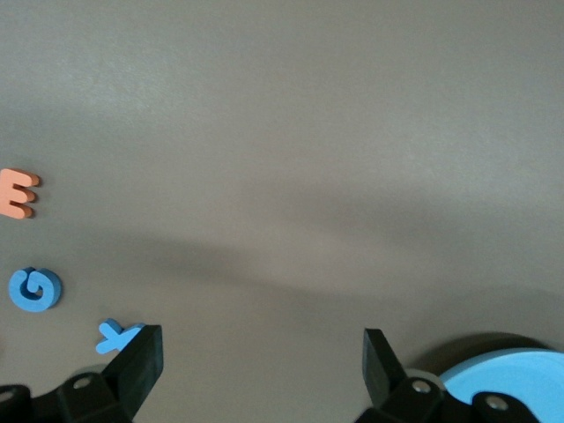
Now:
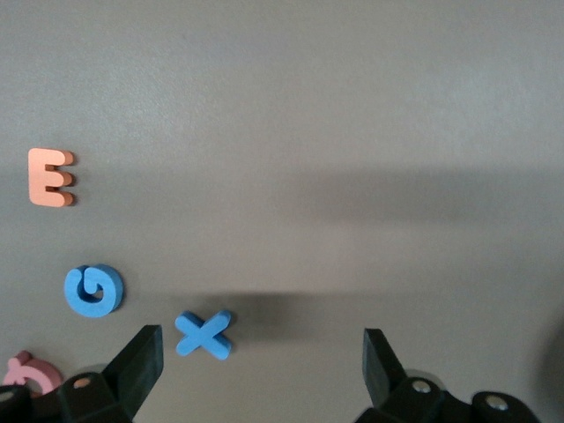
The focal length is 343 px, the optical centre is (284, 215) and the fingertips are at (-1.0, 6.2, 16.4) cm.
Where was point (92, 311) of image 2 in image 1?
[31, 306]
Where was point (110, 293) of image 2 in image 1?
[49, 293]
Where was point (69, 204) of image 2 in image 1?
[28, 217]
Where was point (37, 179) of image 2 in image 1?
[3, 194]
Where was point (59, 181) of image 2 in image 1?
[23, 198]
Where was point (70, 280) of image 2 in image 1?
[16, 278]
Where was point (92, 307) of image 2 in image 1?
[31, 304]
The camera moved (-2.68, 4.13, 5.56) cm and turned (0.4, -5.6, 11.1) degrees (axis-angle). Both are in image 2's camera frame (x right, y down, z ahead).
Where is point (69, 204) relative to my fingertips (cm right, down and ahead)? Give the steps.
Same point in image 1: (28, 217)
Lens distortion: small
Without the rotation = (28, 217) rotated by (-0.4, 5.6, -11.1) degrees = (81, 262)
Disparity in y = 262 - 204 = 58 px
Pixels from centre = 262 - 215 = 47 px
Depth = (focal length * move down - pixels from centre * move ahead) / disparity = (343 * 4.13 - 47 * 5.56) / 58 = (1416.59 - 261.32) / 58 = 1155.27 / 58 = 19.9 cm
Right of the camera ≈ -12.6 cm
Down from the camera ≈ -0.6 cm
From the fingertips = (right, down, depth) - fingertips = (-12.6, -0.6, 19.9) - (-1.0, 6.2, 16.4) = (-11.6, -6.8, 3.5) cm
Would the fingertips close on that exact spot? no
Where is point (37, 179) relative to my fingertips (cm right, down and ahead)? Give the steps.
Same point in image 1: (3, 194)
Lens distortion: small
Without the rotation = (3, 194) rotated by (-0.4, 5.6, -11.1) degrees = (56, 245)
Disparity in y = 245 - 179 = 66 px
Pixels from centre = 245 - 215 = 30 px
Depth = (focal length * move down - pixels from centre * move ahead) / disparity = (343 * 4.13 - 30 * 5.56) / 66 = (1416.59 - 166.8) / 66 = 1249.79 / 66 = 18.9 cm
Right of the camera ≈ -13.8 cm
Down from the camera ≈ -2.0 cm
From the fingertips = (right, down, depth) - fingertips = (-13.8, -2.0, 18.9) - (-1.0, 6.2, 16.4) = (-12.8, -8.2, 2.5) cm
Would the fingertips close on that exact spot? no
